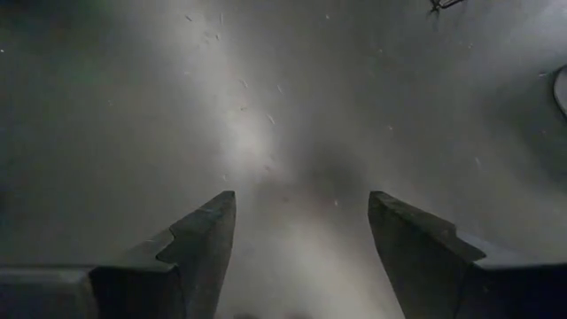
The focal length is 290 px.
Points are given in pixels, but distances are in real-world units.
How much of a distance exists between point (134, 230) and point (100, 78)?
148 millimetres

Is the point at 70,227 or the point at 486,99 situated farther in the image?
the point at 70,227

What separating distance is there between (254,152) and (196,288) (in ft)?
0.64

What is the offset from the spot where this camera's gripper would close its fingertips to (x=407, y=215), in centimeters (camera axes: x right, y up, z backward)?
(2.5, 0.2, 2.7)

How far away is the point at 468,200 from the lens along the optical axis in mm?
243

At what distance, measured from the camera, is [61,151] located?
0.909 feet

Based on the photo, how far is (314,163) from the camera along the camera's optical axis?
0.26 metres

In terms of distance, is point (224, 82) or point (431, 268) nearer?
point (431, 268)

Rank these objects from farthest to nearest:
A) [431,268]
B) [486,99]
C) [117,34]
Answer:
1. [117,34]
2. [486,99]
3. [431,268]

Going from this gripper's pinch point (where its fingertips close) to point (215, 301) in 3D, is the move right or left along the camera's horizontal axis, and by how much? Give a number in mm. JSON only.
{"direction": "left", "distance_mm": 30}

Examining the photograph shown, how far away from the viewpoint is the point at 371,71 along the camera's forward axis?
25.1 cm

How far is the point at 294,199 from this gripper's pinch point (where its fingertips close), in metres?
0.15

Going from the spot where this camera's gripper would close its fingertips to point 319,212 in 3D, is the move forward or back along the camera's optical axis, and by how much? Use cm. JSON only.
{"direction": "forward", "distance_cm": 14.6}

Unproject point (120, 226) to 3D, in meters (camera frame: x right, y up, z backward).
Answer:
(-0.153, -0.064, -0.272)

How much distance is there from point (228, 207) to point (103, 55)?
262mm

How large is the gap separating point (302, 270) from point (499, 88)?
229 millimetres

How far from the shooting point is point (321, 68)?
0.26 metres

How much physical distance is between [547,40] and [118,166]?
39.0 centimetres

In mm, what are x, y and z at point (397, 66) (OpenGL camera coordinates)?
(99, 79, -249)

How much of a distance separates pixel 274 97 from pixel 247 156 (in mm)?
57

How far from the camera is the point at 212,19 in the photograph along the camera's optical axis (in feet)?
0.86

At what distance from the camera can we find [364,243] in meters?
0.25

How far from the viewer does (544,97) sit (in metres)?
0.24

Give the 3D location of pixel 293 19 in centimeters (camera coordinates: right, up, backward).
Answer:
(1.0, 12.4, -25.7)

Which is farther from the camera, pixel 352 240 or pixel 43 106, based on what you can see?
pixel 43 106

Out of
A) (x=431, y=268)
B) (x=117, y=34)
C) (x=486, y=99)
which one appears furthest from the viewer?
(x=117, y=34)

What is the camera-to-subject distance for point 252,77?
0.853 ft
